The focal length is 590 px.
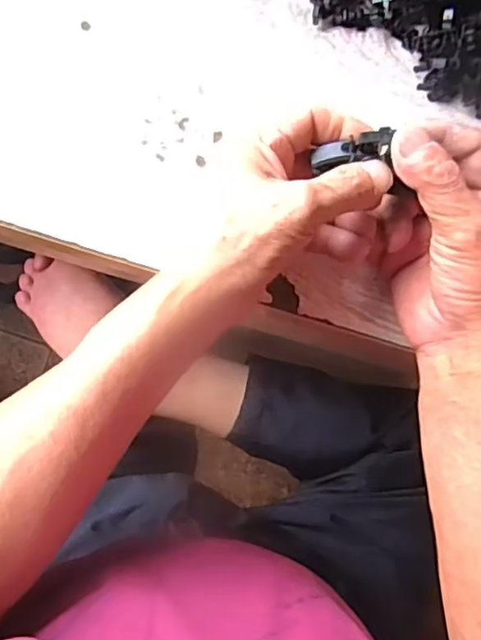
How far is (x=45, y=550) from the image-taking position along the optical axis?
31.8cm

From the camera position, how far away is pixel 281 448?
0.570m

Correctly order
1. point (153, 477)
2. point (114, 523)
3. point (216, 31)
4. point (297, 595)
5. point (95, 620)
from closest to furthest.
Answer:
point (95, 620)
point (297, 595)
point (216, 31)
point (114, 523)
point (153, 477)

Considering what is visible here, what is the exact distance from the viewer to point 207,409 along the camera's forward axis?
0.551 m

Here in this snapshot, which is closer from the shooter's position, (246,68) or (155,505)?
(246,68)

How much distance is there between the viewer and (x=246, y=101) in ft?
1.280

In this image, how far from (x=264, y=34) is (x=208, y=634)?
369 mm

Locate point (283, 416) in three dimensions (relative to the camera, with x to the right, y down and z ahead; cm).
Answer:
(3.8, 9.3, 57.2)

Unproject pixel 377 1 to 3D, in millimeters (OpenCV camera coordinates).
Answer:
(86, -208, 411)

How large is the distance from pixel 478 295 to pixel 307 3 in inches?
9.17

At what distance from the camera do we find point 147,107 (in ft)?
1.240

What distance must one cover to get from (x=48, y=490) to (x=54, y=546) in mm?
48

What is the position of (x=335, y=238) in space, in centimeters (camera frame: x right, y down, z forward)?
(5.2, -4.6, 34.9)

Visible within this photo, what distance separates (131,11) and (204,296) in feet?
0.703

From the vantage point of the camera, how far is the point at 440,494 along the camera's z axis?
1.151 feet

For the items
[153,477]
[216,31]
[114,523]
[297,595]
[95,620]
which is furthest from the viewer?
[153,477]

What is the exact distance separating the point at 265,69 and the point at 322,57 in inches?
1.63

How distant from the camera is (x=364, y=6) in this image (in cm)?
41.4

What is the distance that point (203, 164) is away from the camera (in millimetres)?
378

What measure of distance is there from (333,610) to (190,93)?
1.094 ft

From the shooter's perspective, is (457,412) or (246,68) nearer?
(457,412)

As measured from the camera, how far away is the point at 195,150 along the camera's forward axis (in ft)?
1.245

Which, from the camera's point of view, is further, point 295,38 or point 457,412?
point 295,38
